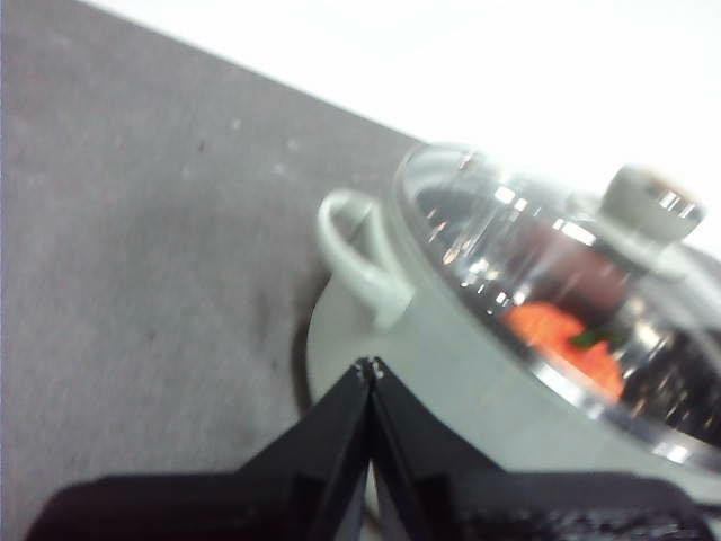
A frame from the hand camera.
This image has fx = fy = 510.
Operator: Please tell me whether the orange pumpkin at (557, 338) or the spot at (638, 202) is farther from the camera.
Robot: The orange pumpkin at (557, 338)
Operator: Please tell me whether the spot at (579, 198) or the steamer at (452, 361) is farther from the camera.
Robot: The spot at (579, 198)
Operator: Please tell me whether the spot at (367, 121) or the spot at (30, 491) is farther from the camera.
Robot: The spot at (367, 121)
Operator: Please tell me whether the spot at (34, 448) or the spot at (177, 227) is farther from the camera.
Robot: The spot at (177, 227)
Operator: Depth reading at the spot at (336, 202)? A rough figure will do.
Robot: Roughly 10 in
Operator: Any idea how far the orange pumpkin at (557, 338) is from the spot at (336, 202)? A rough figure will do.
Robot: Roughly 6 in
